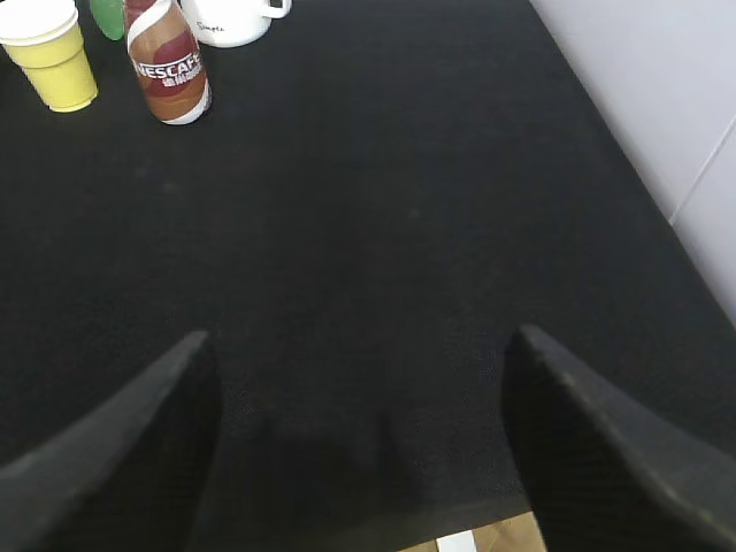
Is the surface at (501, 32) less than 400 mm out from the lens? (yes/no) no
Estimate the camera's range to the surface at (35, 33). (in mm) 446 mm
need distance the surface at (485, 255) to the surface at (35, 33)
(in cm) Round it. 39 cm
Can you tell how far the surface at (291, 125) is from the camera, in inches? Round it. 20 in
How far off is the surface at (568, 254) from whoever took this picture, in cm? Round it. 41 cm
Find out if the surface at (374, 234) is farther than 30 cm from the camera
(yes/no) yes
